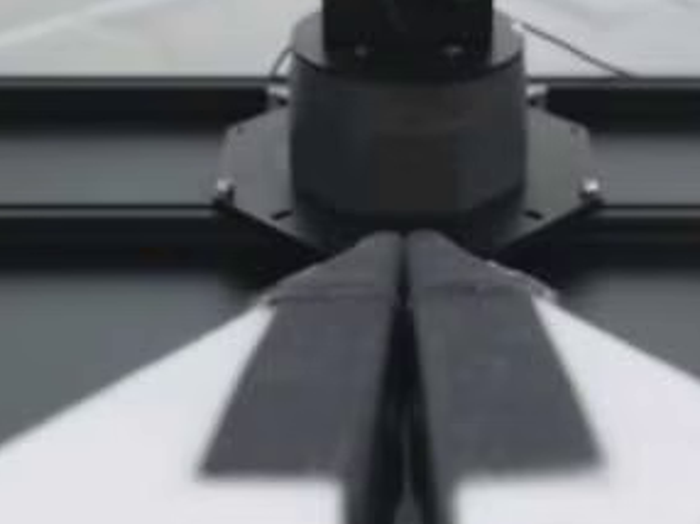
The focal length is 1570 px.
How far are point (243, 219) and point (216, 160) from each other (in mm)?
107

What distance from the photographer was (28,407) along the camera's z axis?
67.7 cm

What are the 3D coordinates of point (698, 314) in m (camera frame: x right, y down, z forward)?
(0.163, 0.025, 0.725)

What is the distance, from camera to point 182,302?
74.8cm

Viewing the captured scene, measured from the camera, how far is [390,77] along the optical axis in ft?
2.449

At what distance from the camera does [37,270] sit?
2.558ft

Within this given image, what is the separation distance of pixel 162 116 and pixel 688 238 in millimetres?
330

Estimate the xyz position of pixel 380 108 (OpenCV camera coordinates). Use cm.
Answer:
(1.5, -7.3, 74.5)

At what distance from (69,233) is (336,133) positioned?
5.83 inches

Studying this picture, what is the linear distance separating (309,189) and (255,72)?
0.943 ft

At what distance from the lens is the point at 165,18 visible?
3.502 feet

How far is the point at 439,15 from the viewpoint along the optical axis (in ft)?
2.433

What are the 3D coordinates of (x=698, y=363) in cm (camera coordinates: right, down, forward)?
(15.5, 4.5, 69.0)

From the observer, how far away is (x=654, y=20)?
3.384 feet

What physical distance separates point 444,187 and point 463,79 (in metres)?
0.054

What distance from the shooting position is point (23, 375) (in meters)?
0.697

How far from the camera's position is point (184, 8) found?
1.070 m
